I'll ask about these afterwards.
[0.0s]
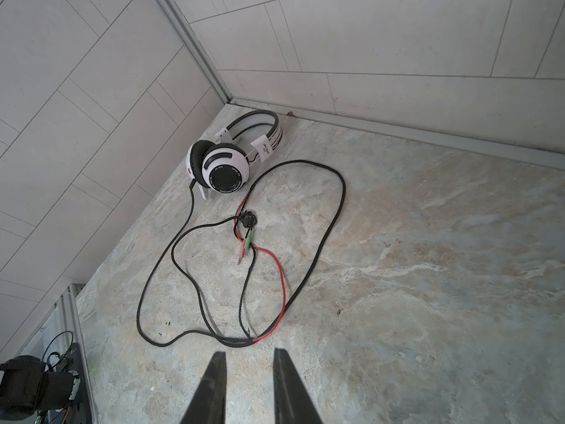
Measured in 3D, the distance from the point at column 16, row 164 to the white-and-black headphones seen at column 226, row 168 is 504 mm.
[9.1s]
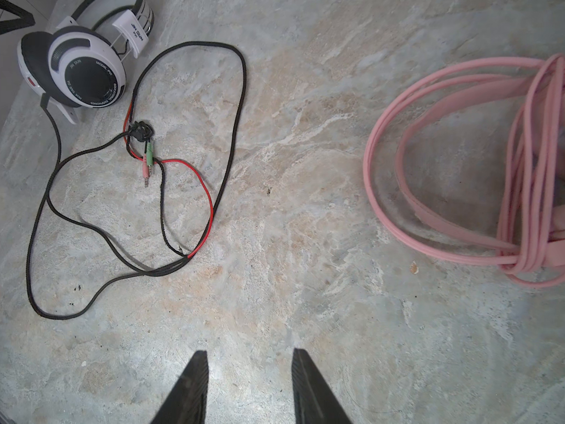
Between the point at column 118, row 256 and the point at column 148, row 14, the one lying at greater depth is the point at column 148, row 14.
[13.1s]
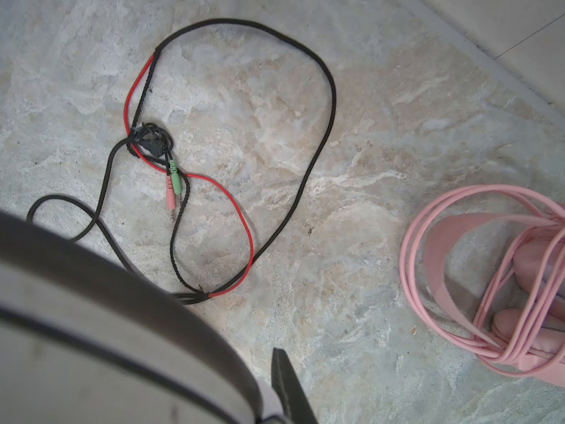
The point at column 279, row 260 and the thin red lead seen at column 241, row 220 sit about 64 mm from each other.
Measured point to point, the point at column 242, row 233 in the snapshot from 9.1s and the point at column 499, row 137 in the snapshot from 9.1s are 287 mm apart.
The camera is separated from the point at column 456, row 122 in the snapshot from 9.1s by 294 mm.
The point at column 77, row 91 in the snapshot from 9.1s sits 324 mm from the camera.
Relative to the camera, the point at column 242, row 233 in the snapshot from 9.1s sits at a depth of 300 mm.
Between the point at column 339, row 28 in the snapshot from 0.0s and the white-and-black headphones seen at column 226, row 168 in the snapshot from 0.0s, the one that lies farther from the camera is the white-and-black headphones seen at column 226, row 168 in the snapshot from 0.0s.
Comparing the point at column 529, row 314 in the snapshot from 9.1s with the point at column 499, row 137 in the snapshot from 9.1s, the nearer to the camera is the point at column 529, row 314 in the snapshot from 9.1s.
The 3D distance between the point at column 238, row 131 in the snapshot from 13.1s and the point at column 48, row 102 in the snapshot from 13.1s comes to 207 mm.
